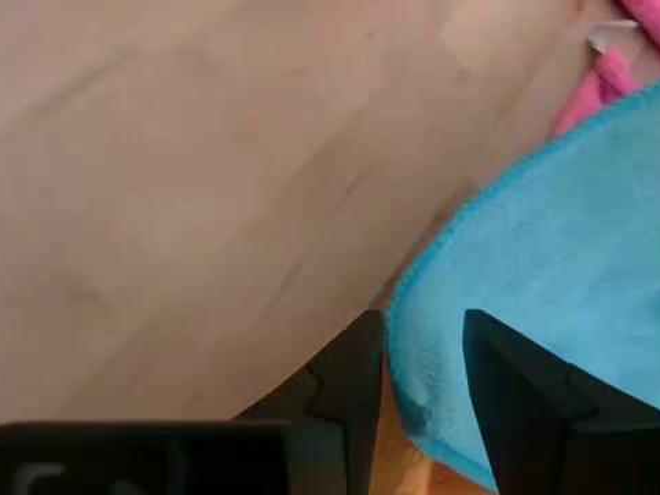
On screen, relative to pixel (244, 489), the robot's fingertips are higher.
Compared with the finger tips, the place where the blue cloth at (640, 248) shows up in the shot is higher.
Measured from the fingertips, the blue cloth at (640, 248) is 0.090m away.
